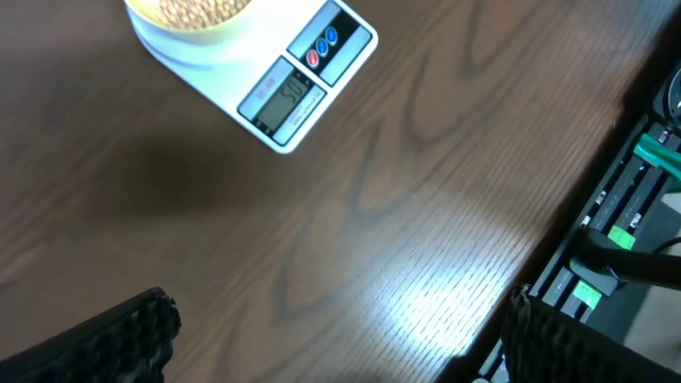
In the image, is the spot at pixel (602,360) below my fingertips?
yes
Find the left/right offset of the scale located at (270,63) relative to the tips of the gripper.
6.7 cm to the left
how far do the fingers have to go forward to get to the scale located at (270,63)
26.9 cm
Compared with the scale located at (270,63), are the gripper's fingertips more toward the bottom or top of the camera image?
bottom
